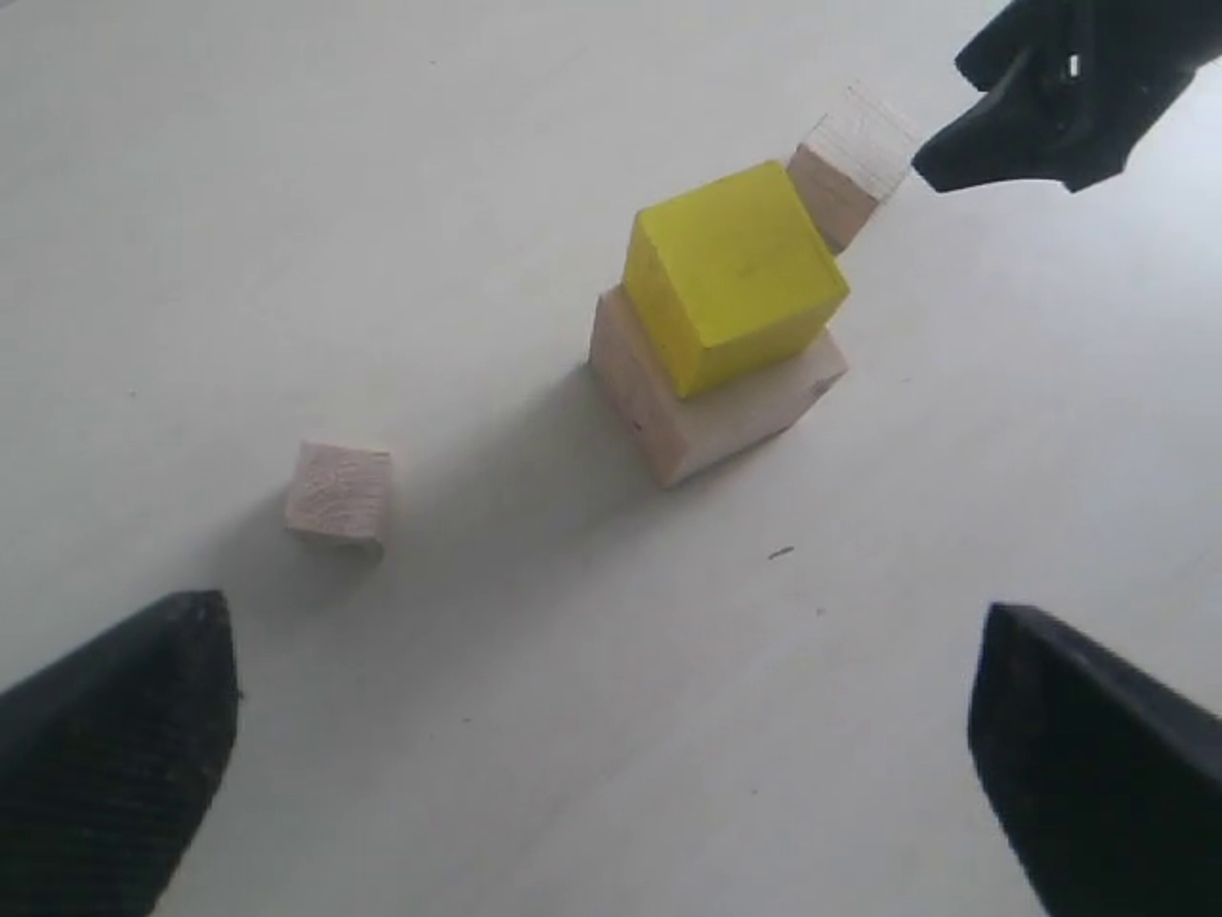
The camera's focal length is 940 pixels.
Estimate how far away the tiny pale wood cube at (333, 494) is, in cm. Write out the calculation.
Physical size ≈ 4.1 cm
Endpoints: (290, 489), (388, 502)
Size in the image = √((388 − 290)² + (502 − 489)²) = 99 px
Depth = focal length × physical size / size in the image = 940 × 4.1 / 99 = 38.9 cm
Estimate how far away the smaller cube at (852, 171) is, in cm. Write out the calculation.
Physical size ≈ 4.9 cm
Endpoints: (810, 135), (885, 200)
Size in the image = √((885 − 810)² + (200 − 135)²) = 99 px
Depth = focal length × physical size / size in the image = 940 × 4.9 / 99 = 46.5 cm
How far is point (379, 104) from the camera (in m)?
0.508
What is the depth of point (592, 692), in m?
0.425
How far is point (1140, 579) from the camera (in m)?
0.465
